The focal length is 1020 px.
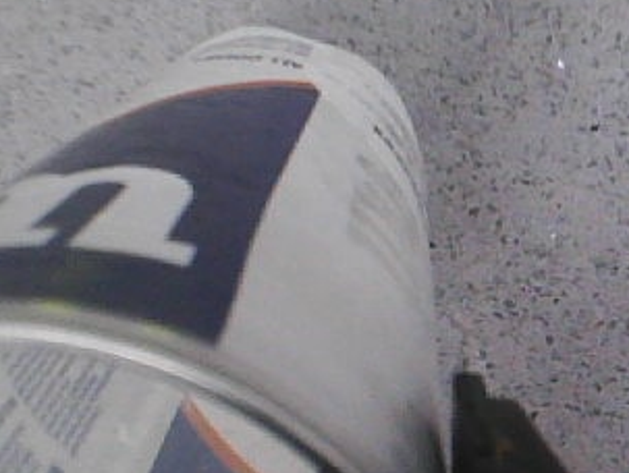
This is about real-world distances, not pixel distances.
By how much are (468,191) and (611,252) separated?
47mm

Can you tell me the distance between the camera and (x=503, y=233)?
0.302m

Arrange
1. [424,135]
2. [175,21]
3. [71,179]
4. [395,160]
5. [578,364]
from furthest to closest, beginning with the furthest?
[175,21]
[424,135]
[578,364]
[395,160]
[71,179]

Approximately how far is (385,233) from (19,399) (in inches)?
2.23

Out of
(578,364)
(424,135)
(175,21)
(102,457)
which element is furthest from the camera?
(175,21)

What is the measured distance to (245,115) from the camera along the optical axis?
0.511 feet

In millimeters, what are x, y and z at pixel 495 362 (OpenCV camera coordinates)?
(53, 37, 296)

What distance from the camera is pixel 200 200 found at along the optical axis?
11.6 centimetres

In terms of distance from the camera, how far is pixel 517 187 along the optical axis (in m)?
0.303

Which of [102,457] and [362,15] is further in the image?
[362,15]

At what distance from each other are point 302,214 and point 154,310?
0.037 meters

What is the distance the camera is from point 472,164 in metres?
0.308

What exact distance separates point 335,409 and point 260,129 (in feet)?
0.205

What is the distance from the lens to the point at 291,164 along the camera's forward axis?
14.0cm

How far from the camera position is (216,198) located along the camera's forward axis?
0.117 metres

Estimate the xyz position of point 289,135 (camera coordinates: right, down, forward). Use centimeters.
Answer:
(-0.4, -1.5, 15.2)

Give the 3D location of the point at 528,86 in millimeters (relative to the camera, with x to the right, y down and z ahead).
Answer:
(65, -46, 308)

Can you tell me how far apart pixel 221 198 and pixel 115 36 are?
0.811 feet

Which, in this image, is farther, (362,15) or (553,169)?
(362,15)

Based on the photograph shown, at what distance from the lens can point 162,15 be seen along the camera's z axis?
347mm

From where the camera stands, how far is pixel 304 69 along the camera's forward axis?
7.74 inches

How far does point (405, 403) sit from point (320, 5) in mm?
236

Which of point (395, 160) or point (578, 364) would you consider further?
point (578, 364)
